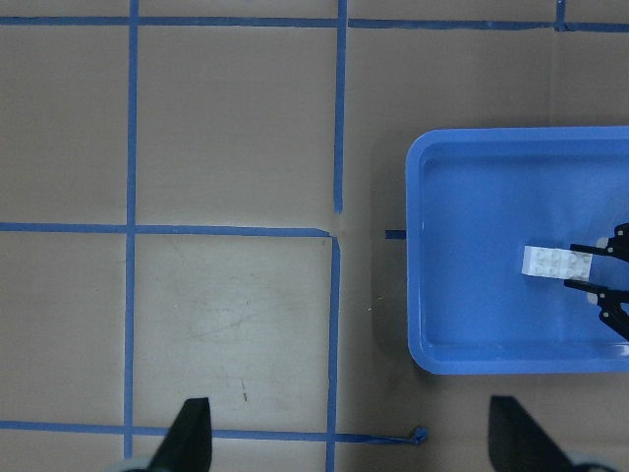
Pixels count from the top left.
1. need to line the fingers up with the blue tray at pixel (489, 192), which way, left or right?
Right
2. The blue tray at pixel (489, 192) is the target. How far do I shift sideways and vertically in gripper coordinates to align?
Right: 18.3 cm, up: 6.8 cm
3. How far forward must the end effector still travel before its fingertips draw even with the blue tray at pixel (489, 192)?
37.5 cm
